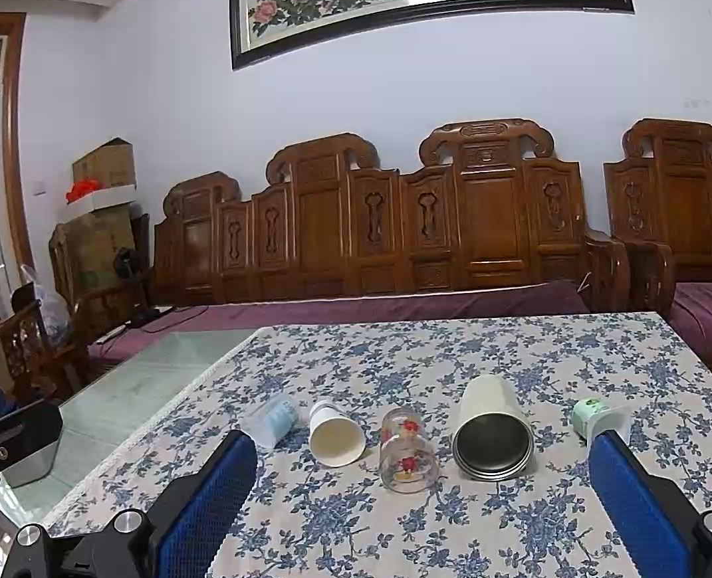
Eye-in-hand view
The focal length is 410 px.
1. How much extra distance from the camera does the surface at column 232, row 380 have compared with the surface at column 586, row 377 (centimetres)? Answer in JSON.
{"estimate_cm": 22.7}
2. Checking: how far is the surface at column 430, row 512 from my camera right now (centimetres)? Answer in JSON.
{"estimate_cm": 38.3}
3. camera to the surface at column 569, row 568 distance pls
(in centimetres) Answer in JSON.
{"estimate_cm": 26.4}
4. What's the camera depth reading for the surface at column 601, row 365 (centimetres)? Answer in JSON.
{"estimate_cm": 59.5}
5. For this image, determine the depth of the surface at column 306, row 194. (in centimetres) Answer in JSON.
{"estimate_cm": 175.3}
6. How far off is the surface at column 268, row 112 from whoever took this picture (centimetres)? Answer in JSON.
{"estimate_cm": 177.3}
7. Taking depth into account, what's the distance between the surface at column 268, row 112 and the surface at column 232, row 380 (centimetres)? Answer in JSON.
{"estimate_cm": 141.1}
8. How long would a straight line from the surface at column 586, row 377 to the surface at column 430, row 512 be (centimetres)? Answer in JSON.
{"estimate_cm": 36.3}
